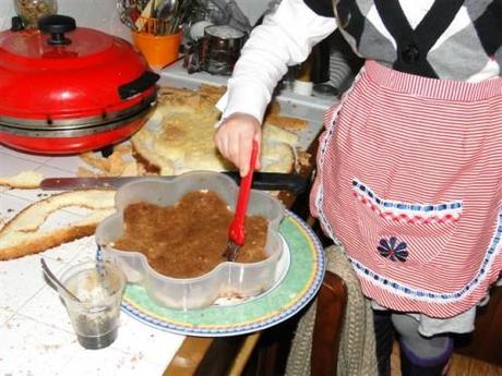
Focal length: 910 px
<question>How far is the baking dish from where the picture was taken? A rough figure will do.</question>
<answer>4 feet.</answer>
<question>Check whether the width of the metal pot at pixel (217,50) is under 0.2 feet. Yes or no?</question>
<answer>No.</answer>
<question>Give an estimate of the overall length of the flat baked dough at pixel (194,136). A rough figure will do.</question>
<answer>1 foot.</answer>
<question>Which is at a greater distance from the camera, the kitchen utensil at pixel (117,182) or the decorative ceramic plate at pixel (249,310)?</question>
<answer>The kitchen utensil.</answer>
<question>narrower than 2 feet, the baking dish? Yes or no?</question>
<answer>Yes.</answer>
